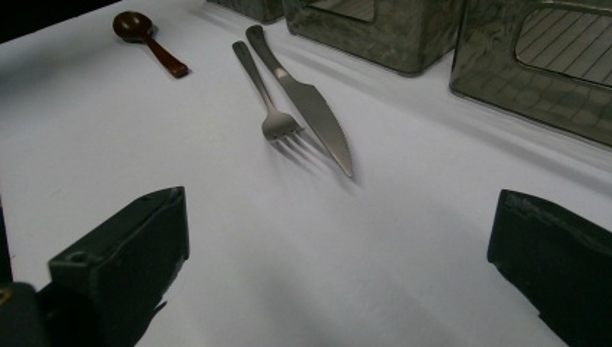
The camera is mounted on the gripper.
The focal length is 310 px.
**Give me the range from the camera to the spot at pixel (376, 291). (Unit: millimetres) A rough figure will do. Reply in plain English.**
The scene depth at the spot at pixel (376, 291) is 128 mm.

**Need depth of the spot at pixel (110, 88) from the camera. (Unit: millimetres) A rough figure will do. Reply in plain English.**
The scene depth at the spot at pixel (110, 88) is 294 mm.

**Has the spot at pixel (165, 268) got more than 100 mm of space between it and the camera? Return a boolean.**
False

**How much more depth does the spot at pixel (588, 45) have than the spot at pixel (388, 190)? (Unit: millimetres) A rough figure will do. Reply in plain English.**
The additional distance from the camera to the spot at pixel (588, 45), beyond the spot at pixel (388, 190), is 51 mm.

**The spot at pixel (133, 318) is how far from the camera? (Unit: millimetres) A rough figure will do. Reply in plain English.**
The distance from the camera to the spot at pixel (133, 318) comes out to 61 mm.

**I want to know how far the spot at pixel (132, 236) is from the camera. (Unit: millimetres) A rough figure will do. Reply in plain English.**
The spot at pixel (132, 236) has a depth from the camera of 60 mm.

